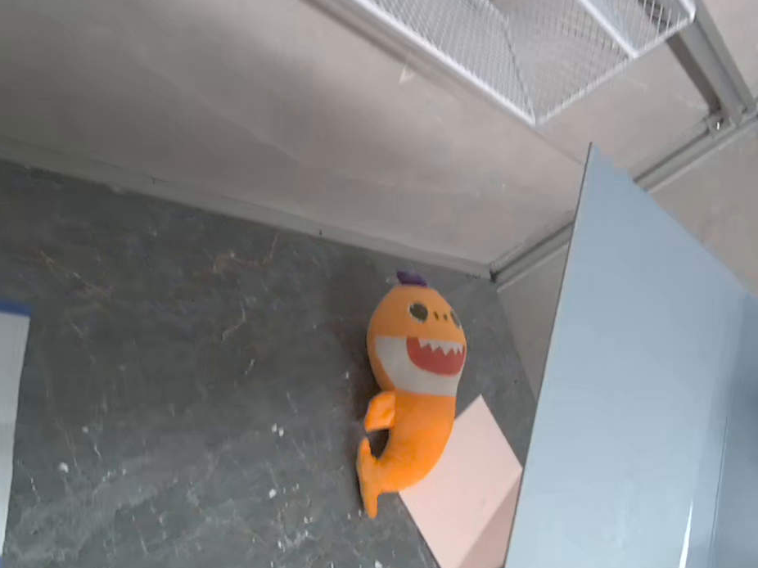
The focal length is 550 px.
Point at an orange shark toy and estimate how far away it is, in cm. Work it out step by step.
Pixel: (417, 342)
Opposite edges: (405, 487), (422, 278)
Size in pixels = sqrt((422 - 405)^2 + (487 - 278)^2) = 210 px
Actual size ≈ 20.5 cm
Depth = focal length * actual size / size in pixels = 550 * 20.5 / 210 = 53.7 cm
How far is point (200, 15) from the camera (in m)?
0.411
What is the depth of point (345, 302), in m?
0.626
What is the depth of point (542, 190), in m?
0.798
